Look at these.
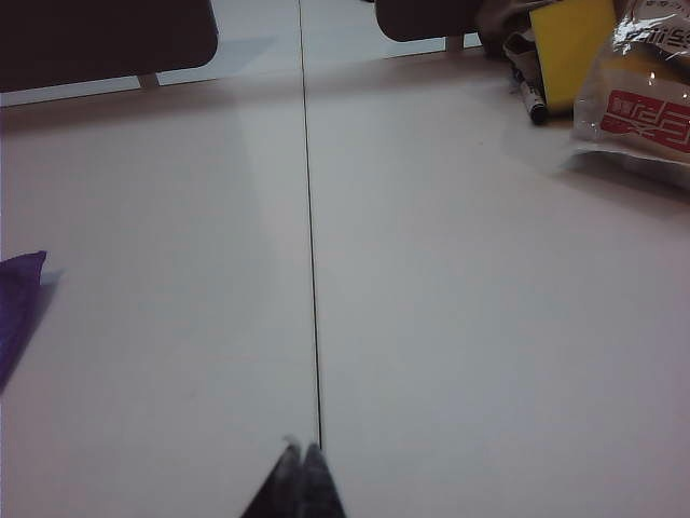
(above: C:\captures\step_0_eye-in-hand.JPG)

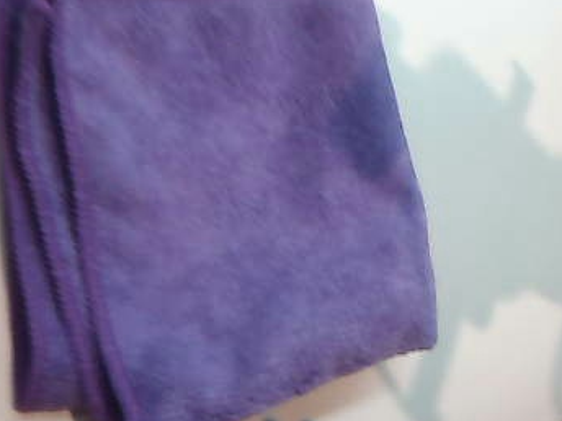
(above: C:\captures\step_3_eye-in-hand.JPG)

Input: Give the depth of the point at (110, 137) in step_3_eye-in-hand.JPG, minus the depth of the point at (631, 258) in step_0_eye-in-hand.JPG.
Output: -0.059 m
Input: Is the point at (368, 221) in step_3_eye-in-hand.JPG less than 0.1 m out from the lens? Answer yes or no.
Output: no
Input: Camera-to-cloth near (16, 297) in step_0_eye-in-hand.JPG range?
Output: 0.314 m
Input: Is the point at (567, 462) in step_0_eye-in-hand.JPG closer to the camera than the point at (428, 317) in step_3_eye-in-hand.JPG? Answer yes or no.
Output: yes
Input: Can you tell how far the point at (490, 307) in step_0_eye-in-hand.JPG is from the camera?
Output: 0.276 m
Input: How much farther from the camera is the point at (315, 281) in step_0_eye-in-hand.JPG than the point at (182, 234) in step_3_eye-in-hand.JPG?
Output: 0.059 m
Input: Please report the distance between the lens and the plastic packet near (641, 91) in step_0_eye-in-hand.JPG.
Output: 0.337 m
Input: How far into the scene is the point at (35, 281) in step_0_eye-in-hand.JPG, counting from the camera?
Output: 0.322 m
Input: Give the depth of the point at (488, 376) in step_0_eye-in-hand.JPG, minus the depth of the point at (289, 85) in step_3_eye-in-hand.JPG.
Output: -0.039 m
